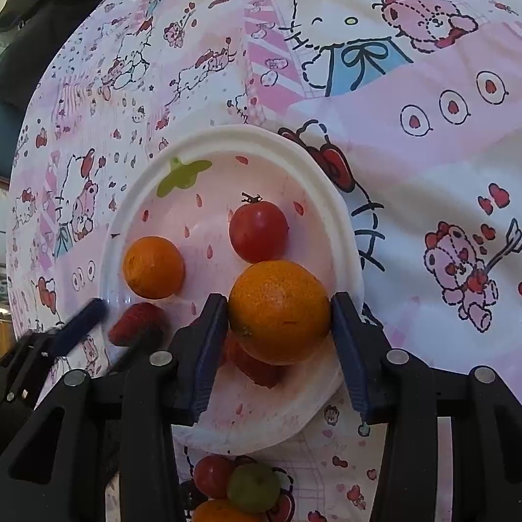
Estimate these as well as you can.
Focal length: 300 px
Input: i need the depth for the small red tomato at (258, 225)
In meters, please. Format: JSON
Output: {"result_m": 0.153}
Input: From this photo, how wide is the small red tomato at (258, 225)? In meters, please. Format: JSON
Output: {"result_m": 0.032}
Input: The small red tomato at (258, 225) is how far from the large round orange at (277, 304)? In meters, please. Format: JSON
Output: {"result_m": 0.057}
